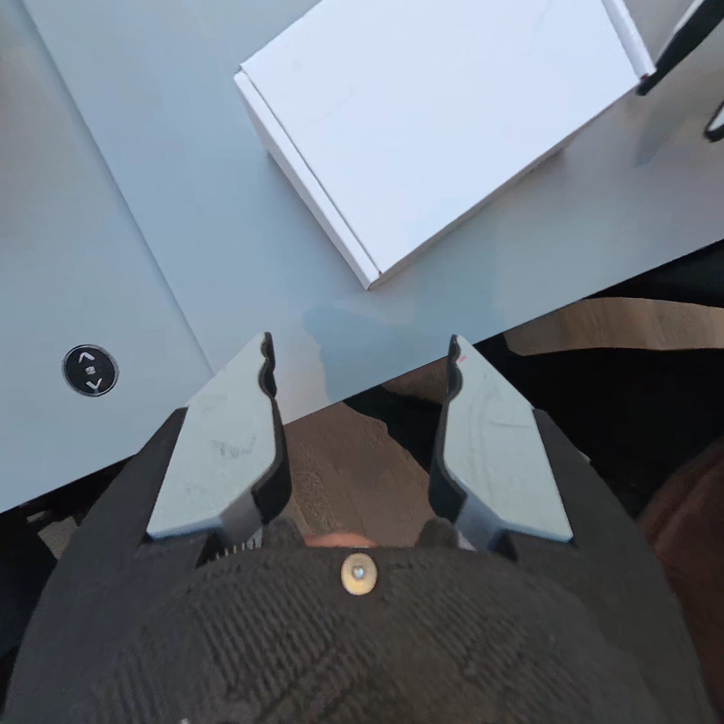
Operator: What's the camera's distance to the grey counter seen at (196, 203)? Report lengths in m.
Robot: 0.184
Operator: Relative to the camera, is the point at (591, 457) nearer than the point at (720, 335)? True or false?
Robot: True
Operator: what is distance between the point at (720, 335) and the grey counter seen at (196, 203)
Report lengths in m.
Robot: 1.539
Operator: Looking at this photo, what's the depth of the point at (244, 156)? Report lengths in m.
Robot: 0.182
